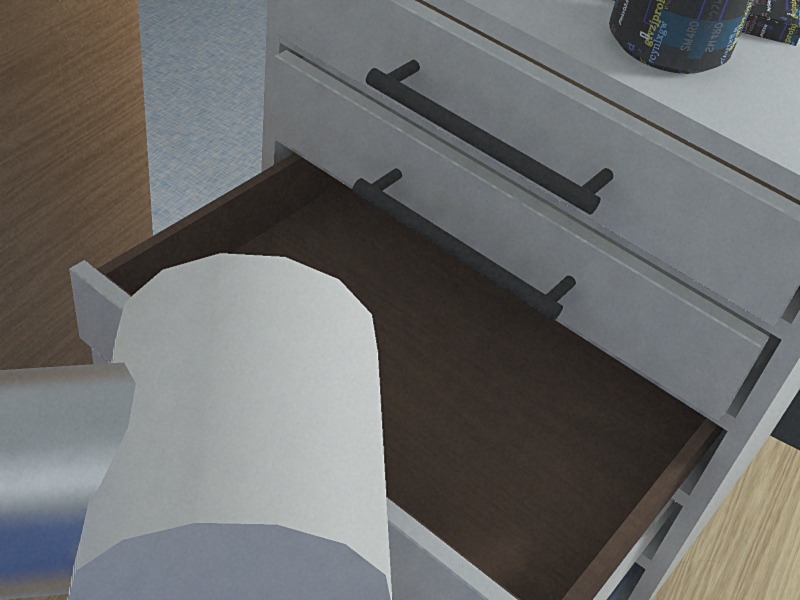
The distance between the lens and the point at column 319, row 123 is 713 millimetres.
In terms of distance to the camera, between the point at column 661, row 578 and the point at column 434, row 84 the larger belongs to the point at column 661, row 578.
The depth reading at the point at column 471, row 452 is 678 millimetres.
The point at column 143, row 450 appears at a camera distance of 308 millimetres.
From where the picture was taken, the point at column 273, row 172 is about 770 millimetres away.
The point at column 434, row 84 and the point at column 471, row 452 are 244 millimetres apart.
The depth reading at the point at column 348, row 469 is 317 millimetres.
